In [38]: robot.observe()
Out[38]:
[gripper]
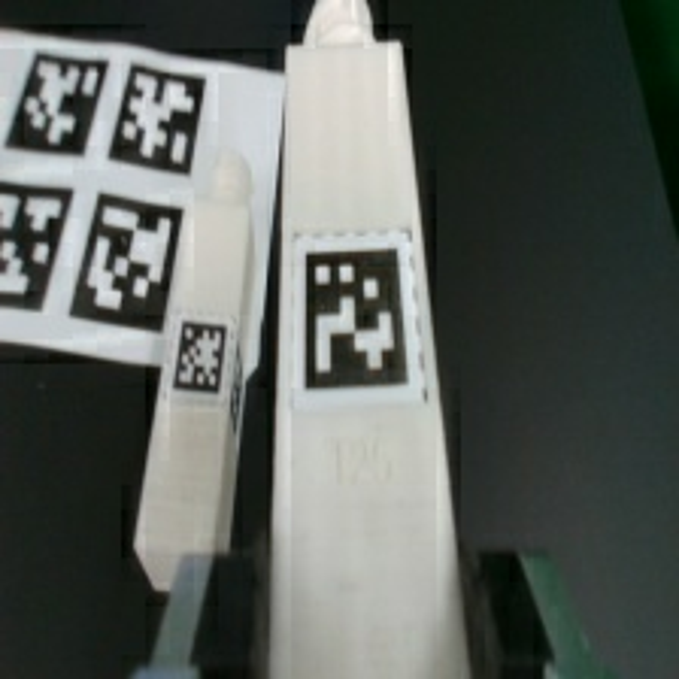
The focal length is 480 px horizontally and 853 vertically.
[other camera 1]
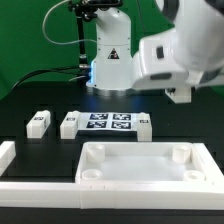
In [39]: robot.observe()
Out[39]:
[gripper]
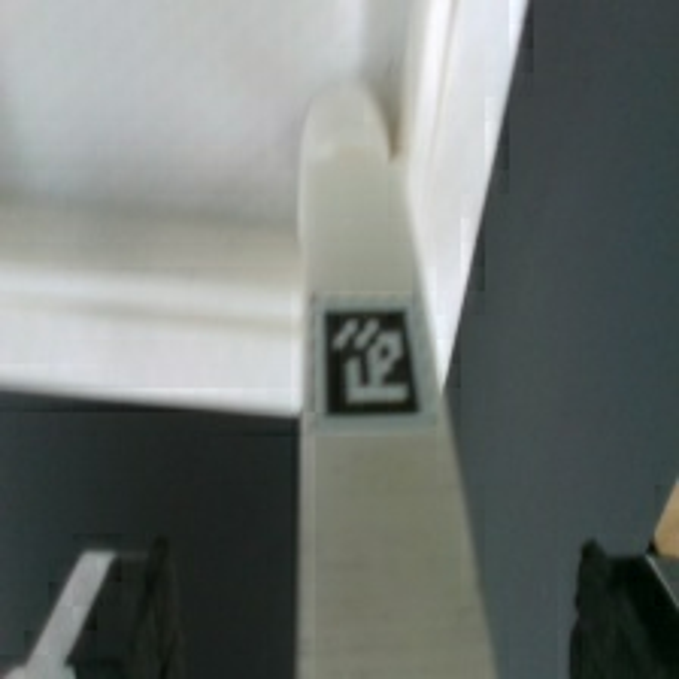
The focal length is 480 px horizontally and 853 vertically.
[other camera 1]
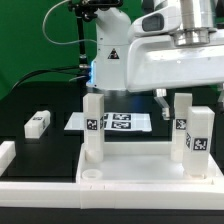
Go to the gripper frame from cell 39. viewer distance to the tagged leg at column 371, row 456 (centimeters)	10
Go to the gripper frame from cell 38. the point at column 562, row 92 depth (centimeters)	33
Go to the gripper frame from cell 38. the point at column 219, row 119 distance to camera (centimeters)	30
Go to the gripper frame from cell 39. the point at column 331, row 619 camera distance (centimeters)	8
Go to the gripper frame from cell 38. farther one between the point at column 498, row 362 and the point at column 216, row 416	point at column 498, row 362
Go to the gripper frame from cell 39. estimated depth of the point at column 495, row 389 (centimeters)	24
